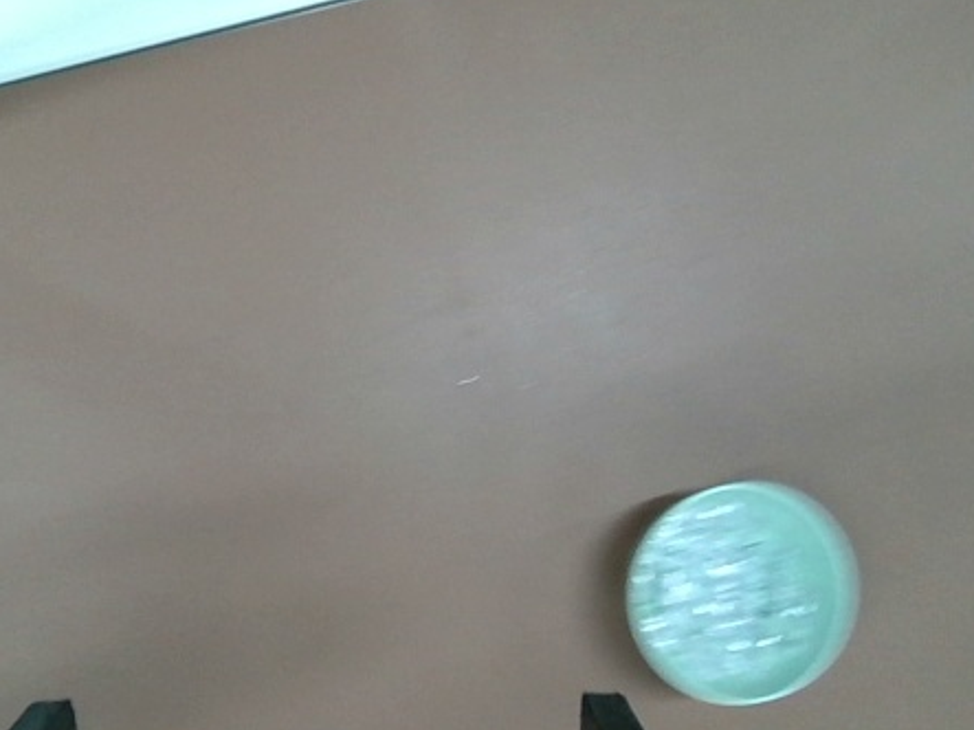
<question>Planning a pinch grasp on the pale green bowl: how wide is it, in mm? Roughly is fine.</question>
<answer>~137 mm</answer>
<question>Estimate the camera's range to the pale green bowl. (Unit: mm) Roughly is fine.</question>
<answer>~550 mm</answer>
